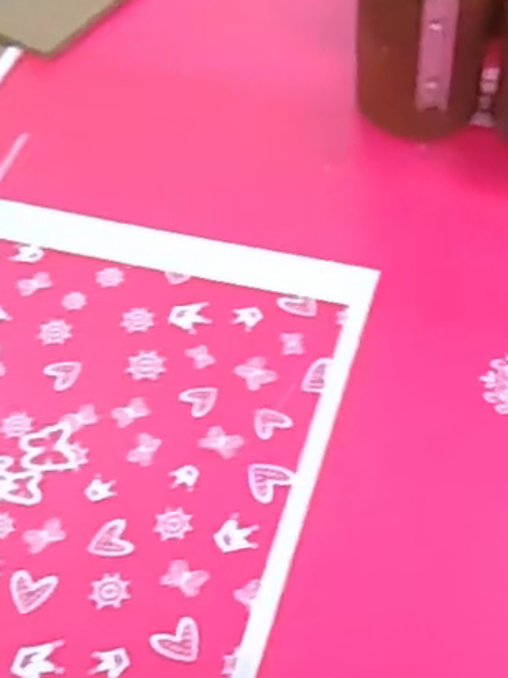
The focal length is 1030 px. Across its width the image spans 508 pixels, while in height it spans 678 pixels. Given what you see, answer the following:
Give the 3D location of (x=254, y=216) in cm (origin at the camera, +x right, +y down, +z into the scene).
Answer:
(0.1, -7.1, 61.4)

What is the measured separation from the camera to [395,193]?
60.9cm

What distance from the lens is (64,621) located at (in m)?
0.459

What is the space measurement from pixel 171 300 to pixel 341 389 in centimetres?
10.9

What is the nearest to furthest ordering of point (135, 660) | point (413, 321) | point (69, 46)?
point (135, 660)
point (413, 321)
point (69, 46)

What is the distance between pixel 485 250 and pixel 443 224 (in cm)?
3.1

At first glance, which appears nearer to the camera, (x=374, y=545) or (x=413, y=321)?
(x=374, y=545)

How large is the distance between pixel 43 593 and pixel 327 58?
0.396 meters

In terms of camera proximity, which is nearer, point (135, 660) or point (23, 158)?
point (135, 660)

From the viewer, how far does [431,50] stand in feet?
1.973

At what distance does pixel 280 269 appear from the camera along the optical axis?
581mm

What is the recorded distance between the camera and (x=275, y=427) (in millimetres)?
513

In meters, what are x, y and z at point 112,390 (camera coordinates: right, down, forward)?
(-0.071, 0.027, 0.536)

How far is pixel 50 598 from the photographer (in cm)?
46.7

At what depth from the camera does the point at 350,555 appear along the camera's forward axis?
18.31 inches

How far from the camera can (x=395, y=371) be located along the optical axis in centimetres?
52.7

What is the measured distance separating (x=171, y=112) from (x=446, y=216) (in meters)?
0.195

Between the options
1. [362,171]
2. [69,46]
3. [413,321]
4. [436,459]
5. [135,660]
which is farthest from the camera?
[69,46]

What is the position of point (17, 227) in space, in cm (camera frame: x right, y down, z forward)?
(-13.3, -6.2, 61.1)

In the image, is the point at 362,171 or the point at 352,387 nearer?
the point at 352,387

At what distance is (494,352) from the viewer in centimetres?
53.0

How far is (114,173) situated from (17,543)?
25.1 cm

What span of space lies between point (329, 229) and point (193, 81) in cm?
15.8
